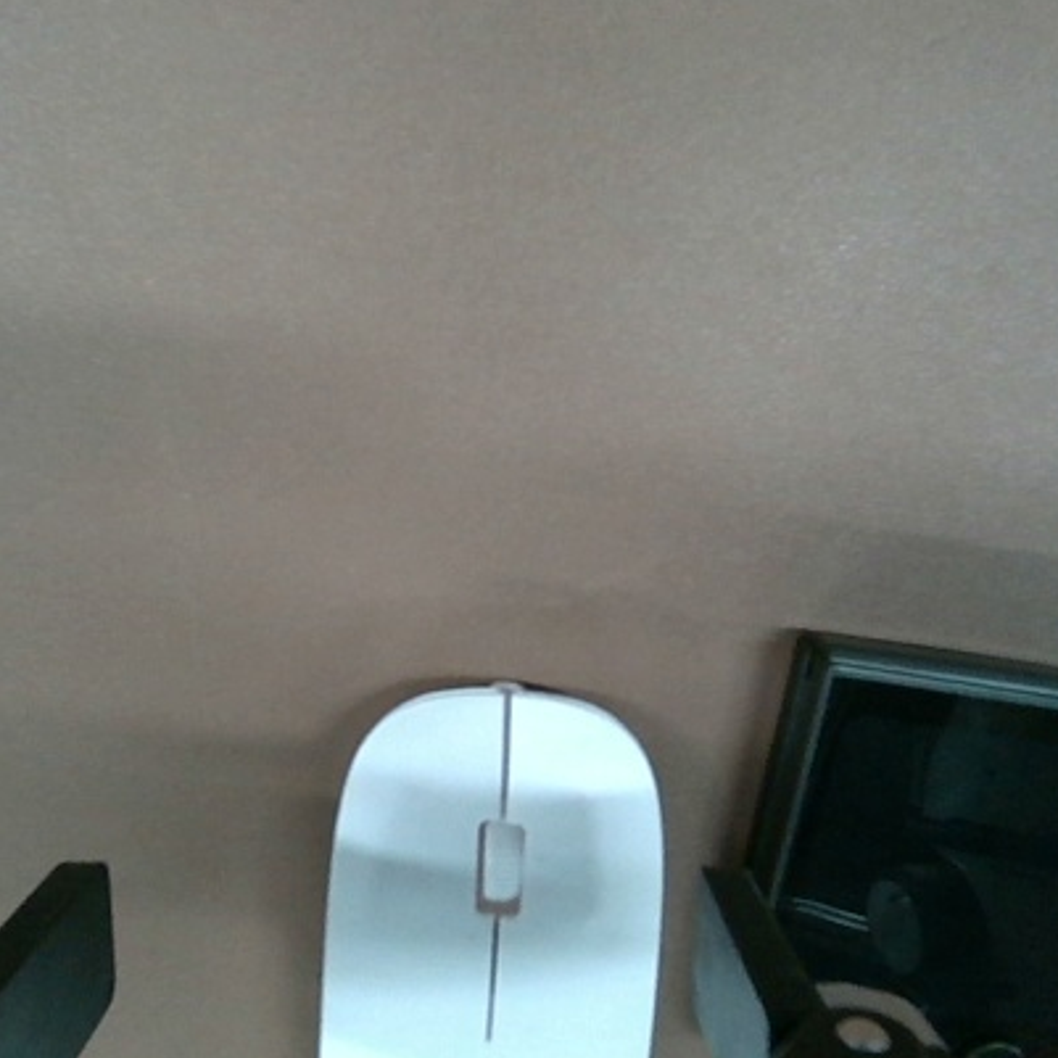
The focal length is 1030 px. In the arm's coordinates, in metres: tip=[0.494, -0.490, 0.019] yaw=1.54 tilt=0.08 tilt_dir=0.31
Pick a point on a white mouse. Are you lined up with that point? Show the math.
White mouse: pixel (494, 956)
Spot straight below the gripper: (404, 917)
Offset right in the picture ≈ 0.014 m
Offset up in the picture ≈ -0.007 m
Picture right, in the arm's axes = (cos(yaw), sin(yaw)) = (cos(1.54), sin(1.54)) = (0.031, 1.000)
Picture up, in the arm's axes = (-sin(yaw), cos(yaw)) = (-1.000, 0.031)
Move = offset right × picture right + offset up × picture up = 0.014 × (0.031, 1.000) + (-0.007) × (-1.000, 0.031) = (0.007, 0.014) m
Goal = tip + move = (0.494, -0.490) + (0.007, 0.014) = (0.501, -0.476) m
Length of the move = √(0.007² + 0.014²) = 0.016 m
Lined up (within 0.02 m)? 0.016 < 0.02, so yes
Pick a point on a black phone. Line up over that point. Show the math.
Black phone: pixel (988, 829)
Spot straight below the gripper: (404, 917)
Offset right in the picture ≈ 0.100 m
Offset up in the picture ≈ 0.009 m
Picture right, in the arm's axes = (cos(yaw), sin(yaw)) = (cos(1.54), sin(1.54)) = (0.031, 1.000)
Picture up, in the arm's axes = (-sin(yaw), cos(yaw)) = (-1.000, 0.031)
Move = offset right × picture right + offset up × picture up = 0.100 × (0.031, 1.000) + 0.009 × (-1.000, 0.031) = (-0.006, 0.100) m
Goal = tip + move = (0.494, -0.490) + (-0.006, 0.100) = (0.488, -0.390) m
Length of the move = √((-0.006)² + 0.100²) = 0.100 m
Already lined up (within 0.02 m)? 0.100 ≥ 0.02, so no
